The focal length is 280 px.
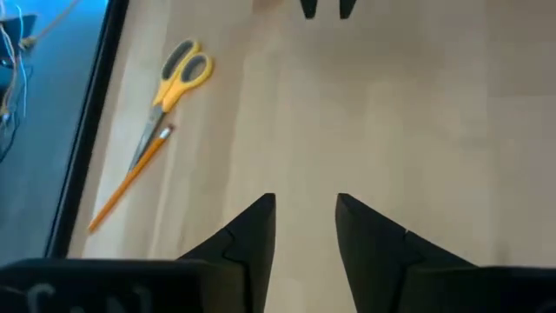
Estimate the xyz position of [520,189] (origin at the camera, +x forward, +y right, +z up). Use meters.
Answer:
(0.203, 0.176, -0.022)

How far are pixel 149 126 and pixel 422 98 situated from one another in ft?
1.031

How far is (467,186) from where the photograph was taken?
0.709 ft

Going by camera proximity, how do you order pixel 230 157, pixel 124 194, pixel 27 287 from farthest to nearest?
pixel 124 194
pixel 230 157
pixel 27 287

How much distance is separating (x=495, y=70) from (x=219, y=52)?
287 mm

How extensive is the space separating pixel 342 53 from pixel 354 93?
0.047m

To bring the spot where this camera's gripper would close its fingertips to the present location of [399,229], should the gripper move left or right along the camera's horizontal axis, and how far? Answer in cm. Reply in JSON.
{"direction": "right", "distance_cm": 2.2}

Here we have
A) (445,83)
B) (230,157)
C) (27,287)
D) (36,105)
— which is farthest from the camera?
(36,105)

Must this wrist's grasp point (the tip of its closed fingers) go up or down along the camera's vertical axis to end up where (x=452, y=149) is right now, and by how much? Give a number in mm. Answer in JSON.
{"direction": "up", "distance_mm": 27}

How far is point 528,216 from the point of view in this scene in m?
0.198

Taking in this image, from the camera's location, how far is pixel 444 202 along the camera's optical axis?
0.722ft

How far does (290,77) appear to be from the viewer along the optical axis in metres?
0.301

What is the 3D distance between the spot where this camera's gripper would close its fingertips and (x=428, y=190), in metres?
0.160

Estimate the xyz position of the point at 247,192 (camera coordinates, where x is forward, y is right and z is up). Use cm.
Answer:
(29.0, -3.4, -3.4)

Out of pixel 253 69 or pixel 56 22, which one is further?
pixel 56 22

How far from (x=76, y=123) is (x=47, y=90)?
2251 mm

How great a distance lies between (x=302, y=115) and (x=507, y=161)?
0.568ft

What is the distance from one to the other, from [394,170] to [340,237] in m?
0.163

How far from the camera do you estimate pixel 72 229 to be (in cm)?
38.1

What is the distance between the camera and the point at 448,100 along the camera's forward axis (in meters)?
0.235

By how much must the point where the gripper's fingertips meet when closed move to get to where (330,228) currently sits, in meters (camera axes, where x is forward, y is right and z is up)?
(0.140, 0.034, -0.042)

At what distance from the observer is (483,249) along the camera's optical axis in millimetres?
203

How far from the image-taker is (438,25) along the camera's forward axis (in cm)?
25.2

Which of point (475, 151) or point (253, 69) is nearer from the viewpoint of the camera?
point (475, 151)

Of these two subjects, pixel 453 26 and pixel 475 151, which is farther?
pixel 453 26

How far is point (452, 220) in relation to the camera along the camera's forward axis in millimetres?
215

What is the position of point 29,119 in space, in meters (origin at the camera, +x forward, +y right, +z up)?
(2.083, -1.877, 0.297)
